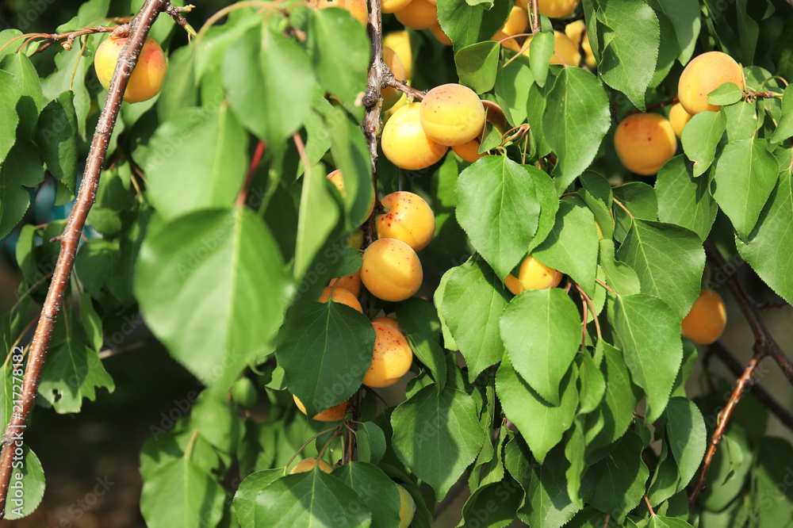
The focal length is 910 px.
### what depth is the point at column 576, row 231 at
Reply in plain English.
490 millimeters, roughly.

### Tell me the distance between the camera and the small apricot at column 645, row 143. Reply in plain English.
About 623 millimeters.

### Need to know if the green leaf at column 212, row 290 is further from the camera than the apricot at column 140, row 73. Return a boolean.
false

